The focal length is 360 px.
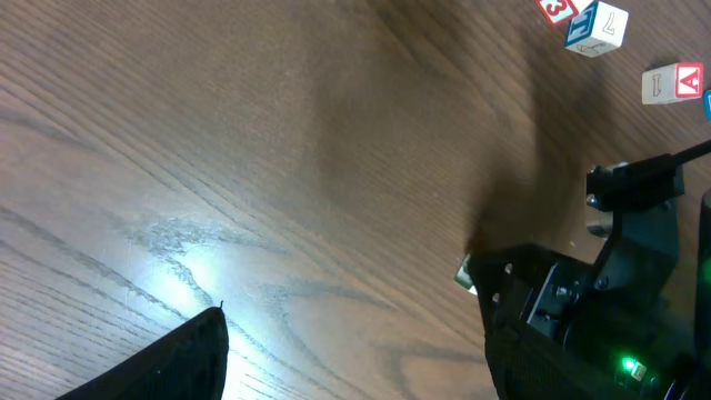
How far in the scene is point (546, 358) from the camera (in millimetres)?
69

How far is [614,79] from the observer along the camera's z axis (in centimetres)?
32.7

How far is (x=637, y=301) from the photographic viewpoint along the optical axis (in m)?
0.179

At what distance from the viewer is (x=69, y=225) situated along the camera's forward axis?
24.4cm

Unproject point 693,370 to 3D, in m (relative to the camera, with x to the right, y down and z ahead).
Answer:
(0.131, 0.066, 0.140)

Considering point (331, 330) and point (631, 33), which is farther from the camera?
point (631, 33)

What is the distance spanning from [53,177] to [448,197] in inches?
11.30

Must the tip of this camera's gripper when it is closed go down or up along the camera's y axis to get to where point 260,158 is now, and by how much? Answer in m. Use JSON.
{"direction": "up", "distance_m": 0.065}

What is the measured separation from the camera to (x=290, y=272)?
0.279 m

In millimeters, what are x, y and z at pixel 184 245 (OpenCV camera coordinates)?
(-126, 32, 261)

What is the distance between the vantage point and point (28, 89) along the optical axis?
0.766ft

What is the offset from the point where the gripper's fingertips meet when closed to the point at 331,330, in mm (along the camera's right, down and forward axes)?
(-20, 70, 194)

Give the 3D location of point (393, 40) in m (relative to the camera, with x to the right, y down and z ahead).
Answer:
(0.028, -0.126, 0.282)

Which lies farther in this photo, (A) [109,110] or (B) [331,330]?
(B) [331,330]

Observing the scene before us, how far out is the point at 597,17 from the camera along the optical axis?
0.285 metres

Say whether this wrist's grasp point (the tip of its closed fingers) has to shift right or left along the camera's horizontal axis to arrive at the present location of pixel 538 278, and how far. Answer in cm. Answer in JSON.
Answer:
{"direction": "right", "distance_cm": 9.7}

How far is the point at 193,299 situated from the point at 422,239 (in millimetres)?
183

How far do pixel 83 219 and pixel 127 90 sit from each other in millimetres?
94

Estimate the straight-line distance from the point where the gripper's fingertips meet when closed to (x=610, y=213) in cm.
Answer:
17.2

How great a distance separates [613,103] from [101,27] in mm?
419

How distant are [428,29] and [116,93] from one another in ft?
0.770

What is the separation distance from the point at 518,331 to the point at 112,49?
29.1 centimetres

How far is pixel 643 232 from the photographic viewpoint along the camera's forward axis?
0.188 m

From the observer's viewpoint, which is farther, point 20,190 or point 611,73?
point 611,73

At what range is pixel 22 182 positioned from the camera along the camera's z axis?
0.776 feet
